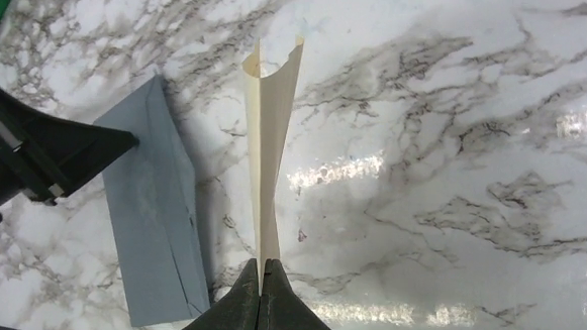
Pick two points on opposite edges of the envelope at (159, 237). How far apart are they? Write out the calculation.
Physical size ≈ 21.9 cm
Edges: (133, 92), (175, 320)
Size in pixels = √((175 - 133)² + (320 - 92)²) = 232 px
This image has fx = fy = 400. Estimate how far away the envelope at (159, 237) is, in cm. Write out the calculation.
Distance from the camera = focal length · physical size / size in pixels = 400 · 21.9 / 232 = 37.8 cm
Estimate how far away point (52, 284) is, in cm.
49.2
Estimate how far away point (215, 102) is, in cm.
31.8
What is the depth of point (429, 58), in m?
0.223
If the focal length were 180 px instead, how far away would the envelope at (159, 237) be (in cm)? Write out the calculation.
Distance from the camera = focal length · physical size / size in pixels = 180 · 21.9 / 232 = 17.0 cm
